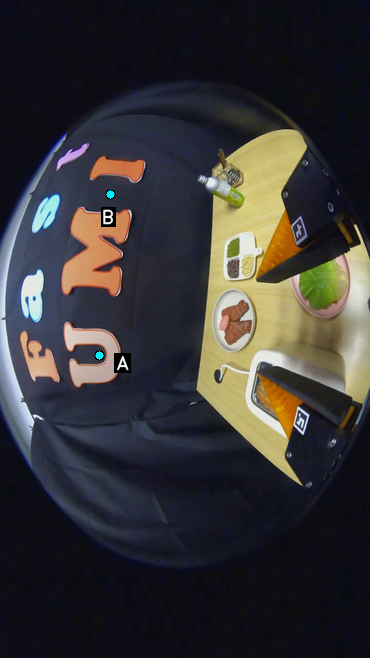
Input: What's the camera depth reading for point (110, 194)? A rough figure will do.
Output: About 460 mm.
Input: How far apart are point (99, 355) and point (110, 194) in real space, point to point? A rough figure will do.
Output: About 708 mm.
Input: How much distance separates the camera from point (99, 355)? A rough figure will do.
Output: About 629 mm.
